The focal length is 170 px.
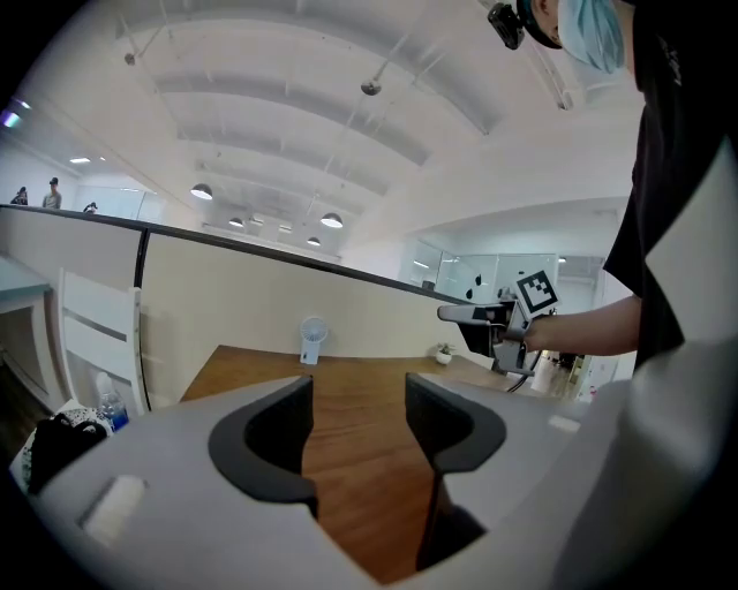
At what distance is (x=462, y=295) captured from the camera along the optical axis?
12.987 feet

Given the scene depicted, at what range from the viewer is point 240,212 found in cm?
472.5

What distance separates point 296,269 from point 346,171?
4276 mm

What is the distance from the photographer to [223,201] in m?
4.386

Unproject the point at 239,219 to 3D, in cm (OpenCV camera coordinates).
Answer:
(-414.1, -239.2, 466.7)

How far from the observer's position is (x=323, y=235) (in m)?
6.062

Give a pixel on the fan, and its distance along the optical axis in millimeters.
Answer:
[313, 340], 433 millimeters

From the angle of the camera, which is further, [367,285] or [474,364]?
[474,364]

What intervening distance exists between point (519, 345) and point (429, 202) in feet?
11.050

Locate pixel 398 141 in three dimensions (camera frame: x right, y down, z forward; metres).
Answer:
(0.599, -2.880, 2.646)

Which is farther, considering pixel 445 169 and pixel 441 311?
pixel 445 169

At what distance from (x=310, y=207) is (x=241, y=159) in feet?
7.898

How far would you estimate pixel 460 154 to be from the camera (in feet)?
7.431

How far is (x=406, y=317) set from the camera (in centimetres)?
62.6

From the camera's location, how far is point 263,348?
43.3 centimetres

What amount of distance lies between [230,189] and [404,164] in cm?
508.7

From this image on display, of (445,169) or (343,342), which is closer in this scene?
(343,342)

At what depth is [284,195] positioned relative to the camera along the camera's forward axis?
4.464m
